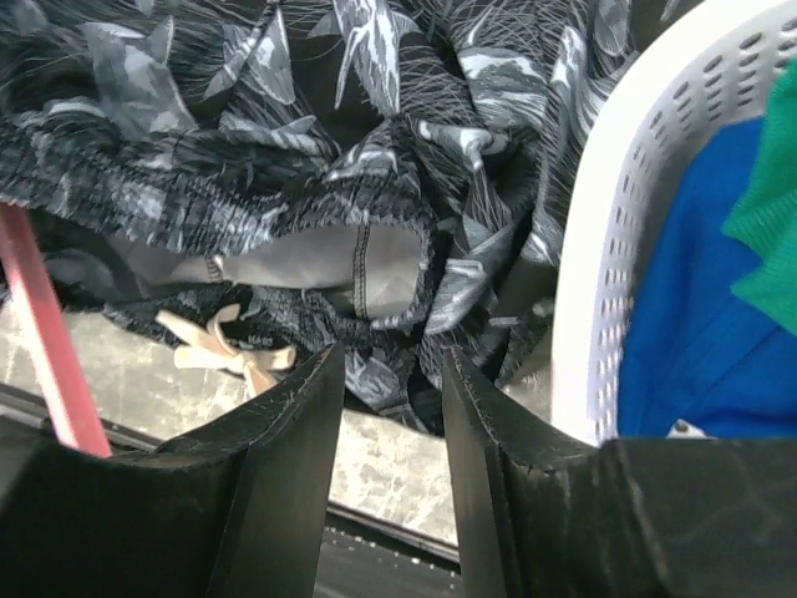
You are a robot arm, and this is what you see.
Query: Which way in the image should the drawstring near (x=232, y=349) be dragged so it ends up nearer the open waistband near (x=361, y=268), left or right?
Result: right
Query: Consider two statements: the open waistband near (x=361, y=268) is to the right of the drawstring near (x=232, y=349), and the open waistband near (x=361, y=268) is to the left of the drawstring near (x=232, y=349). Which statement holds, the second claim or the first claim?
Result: the first claim
